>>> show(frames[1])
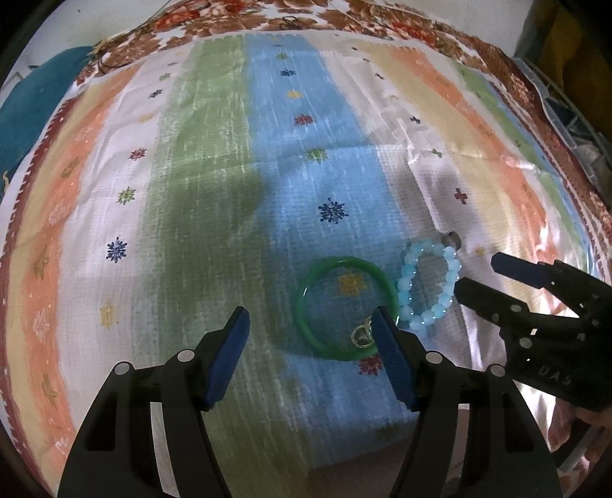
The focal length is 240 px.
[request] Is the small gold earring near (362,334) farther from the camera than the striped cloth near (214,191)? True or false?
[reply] false
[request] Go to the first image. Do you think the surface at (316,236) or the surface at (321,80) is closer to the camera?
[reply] The surface at (316,236) is nearer.
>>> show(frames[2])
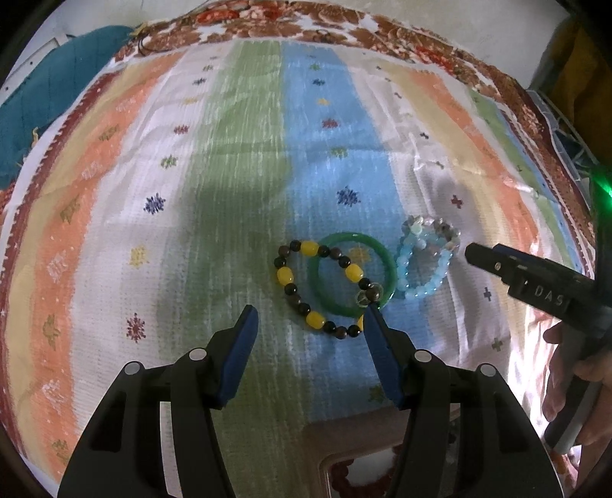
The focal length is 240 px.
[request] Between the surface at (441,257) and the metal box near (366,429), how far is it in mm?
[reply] It comes to 170 millimeters.
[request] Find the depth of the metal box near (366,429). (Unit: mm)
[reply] Roughly 140 millimeters from the viewpoint.
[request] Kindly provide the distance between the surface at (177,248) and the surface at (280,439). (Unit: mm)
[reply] It's about 170 millimeters.
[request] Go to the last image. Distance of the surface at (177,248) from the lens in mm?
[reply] It's 173 millimeters away.
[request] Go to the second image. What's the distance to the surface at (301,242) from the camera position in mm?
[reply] 188 millimeters or so.
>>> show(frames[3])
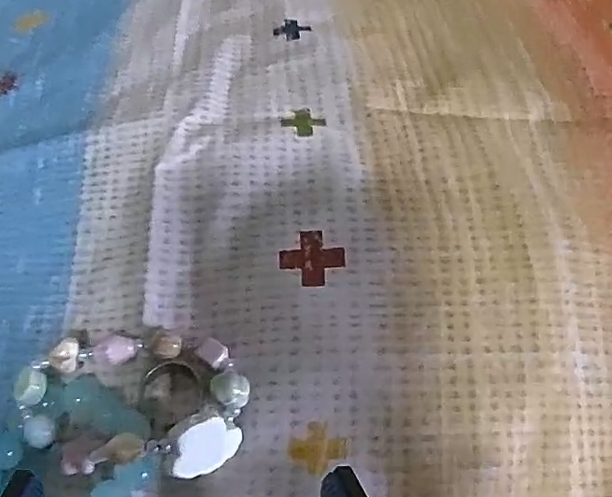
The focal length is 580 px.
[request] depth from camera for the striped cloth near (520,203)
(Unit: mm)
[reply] The depth is 191 millimeters.
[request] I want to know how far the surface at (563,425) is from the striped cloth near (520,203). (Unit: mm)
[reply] Best guess: 76 millimeters.
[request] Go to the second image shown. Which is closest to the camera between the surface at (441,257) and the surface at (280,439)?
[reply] The surface at (280,439) sits closer.
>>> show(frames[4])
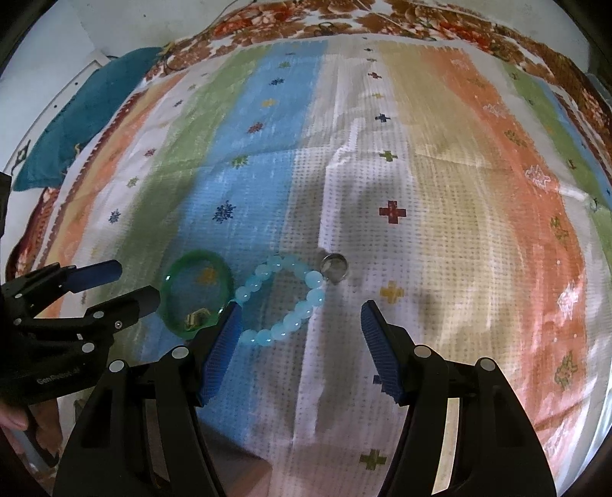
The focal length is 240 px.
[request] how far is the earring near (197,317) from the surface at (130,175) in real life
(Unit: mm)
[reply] It's about 266 millimeters.
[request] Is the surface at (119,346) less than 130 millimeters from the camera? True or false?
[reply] false
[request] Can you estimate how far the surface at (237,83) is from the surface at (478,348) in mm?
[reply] It comes to 455 millimeters.
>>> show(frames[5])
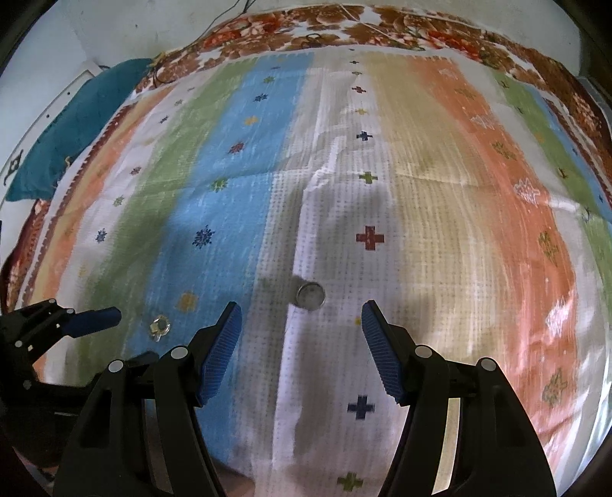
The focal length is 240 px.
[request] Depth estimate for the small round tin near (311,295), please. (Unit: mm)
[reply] Around 156 millimeters.
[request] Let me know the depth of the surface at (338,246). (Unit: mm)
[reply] 169 millimeters or so.
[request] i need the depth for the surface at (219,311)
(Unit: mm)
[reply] About 164 millimeters from the camera.
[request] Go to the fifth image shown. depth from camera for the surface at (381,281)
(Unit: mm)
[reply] I'd say 152 millimeters.
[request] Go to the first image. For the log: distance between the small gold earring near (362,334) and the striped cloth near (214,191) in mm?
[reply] roughly 162 millimeters
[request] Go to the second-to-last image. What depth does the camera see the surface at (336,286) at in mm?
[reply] 153 millimeters.
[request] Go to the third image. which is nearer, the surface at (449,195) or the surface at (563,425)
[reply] The surface at (563,425), I think.
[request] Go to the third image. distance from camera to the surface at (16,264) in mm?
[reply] Estimated at 189 millimeters.
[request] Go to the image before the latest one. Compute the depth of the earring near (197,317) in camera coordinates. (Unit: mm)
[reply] 162 millimeters from the camera.
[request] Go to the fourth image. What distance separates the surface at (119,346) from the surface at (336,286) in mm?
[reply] My estimate is 212 millimeters.
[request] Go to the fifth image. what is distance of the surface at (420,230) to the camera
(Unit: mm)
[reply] It's 162 millimeters away.
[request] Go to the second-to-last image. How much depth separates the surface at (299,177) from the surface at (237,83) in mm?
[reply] About 111 millimeters further away.
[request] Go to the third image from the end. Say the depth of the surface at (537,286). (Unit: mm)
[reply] I'd estimate 174 millimeters.
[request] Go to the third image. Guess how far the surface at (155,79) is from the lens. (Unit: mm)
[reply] Somewhere near 233 millimeters.
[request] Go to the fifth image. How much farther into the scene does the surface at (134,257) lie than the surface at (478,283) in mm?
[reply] Just about 66 millimeters.
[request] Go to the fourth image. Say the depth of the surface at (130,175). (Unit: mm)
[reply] Depth: 268 millimeters.
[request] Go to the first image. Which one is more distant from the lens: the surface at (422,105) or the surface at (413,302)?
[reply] The surface at (422,105) is more distant.
